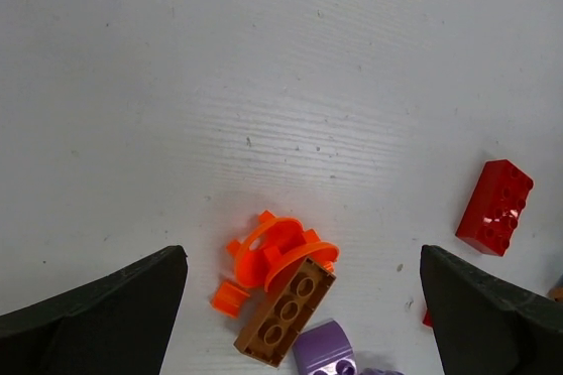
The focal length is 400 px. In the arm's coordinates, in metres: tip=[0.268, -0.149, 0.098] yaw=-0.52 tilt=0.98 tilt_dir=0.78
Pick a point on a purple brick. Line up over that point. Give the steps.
Purple brick: at (323, 351)
Spot straight below the gripper: (252, 245)
Offset right in the picture ~ 0.041 m
Offset up in the picture ~ -0.063 m
Picture right, in the arm's axes = (cos(yaw), sin(yaw)) = (cos(-0.52), sin(-0.52)) = (0.868, -0.497)
Picture up, in the arm's axes = (-sin(yaw), cos(yaw)) = (0.497, 0.868)
Move = offset right * picture right + offset up * picture up = 0.041 * (0.868, -0.497) + (-0.063) * (0.497, 0.868) = (0.004, -0.075) m
Target = tip + move = (0.268, -0.149) + (0.004, -0.075) = (0.272, -0.224) m
Length of the move = sqrt(0.004**2 + (-0.075)**2) = 0.075 m
Lined up before moving (within 0.02 m)? 0.075 >= 0.02, so no
